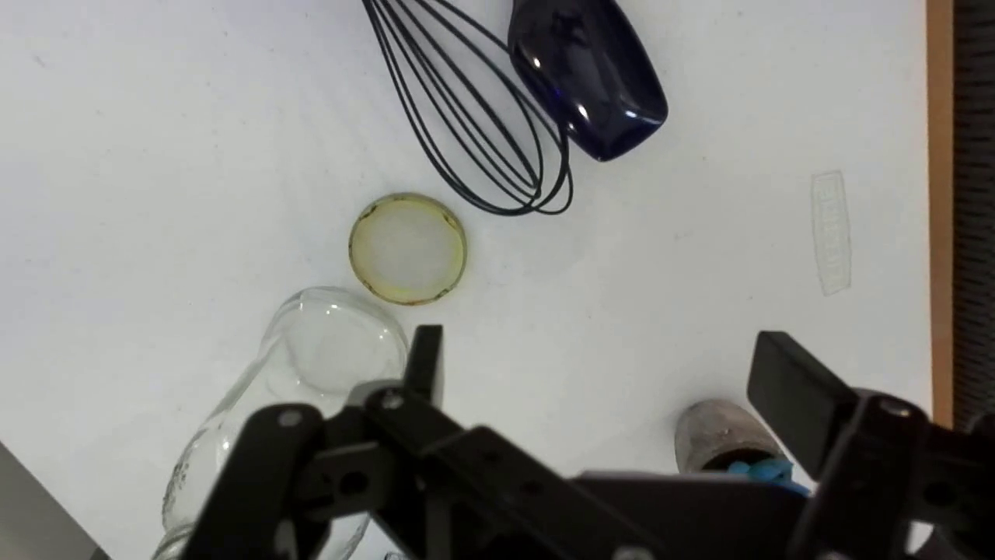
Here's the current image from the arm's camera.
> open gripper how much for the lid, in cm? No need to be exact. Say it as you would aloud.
seven centimetres
